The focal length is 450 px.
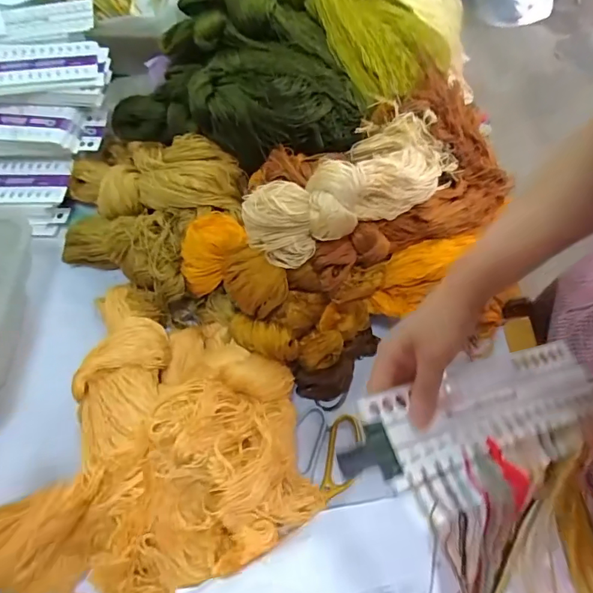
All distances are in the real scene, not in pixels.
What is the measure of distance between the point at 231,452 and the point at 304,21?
1.937ft

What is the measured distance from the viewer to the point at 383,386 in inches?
15.91

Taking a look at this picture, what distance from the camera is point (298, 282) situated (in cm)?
55.6

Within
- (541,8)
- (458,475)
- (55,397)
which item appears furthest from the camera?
(541,8)

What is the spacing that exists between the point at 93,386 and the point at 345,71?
1.759ft

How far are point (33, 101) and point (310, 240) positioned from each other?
20.36 inches

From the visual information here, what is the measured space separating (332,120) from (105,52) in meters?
0.40

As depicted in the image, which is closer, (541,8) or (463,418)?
(463,418)

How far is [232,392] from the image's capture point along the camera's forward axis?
1.777 feet

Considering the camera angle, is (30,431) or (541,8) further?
(541,8)

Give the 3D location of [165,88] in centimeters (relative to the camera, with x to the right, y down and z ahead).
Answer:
(-22.1, -35.2, 73.9)

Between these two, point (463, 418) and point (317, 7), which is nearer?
point (463, 418)

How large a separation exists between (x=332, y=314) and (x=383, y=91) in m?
0.32

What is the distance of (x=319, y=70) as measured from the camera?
0.63m

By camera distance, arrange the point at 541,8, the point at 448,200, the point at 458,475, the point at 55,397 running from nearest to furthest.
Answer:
1. the point at 458,475
2. the point at 448,200
3. the point at 55,397
4. the point at 541,8

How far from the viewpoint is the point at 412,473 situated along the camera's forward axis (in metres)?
0.37

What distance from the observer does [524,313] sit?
0.68 meters

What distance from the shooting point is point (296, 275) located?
0.54 metres

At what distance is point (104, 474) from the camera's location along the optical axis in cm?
50.8

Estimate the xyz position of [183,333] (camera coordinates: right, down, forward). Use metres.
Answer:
(-0.152, 0.048, 0.619)

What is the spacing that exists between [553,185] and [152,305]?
1.643 feet

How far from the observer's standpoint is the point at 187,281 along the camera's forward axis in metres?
0.61

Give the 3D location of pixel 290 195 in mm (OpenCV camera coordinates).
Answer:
(-6, -111, 485)
